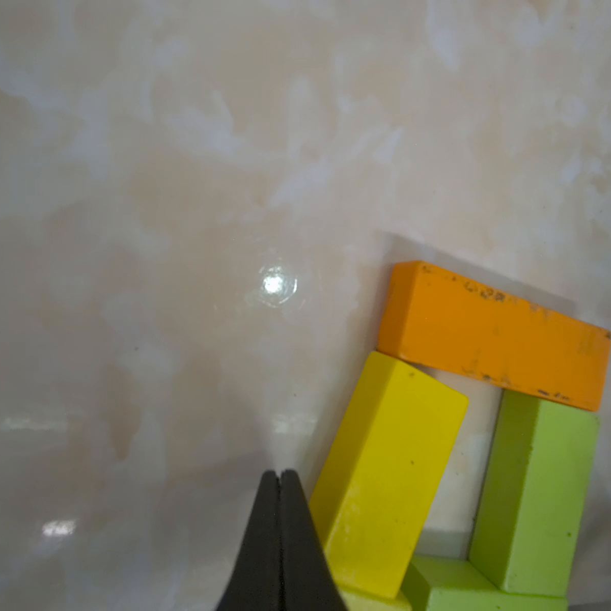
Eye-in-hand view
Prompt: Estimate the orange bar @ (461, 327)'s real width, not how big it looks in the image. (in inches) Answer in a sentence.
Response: Edge to edge, the orange bar @ (461, 327) spans 1.1 inches.

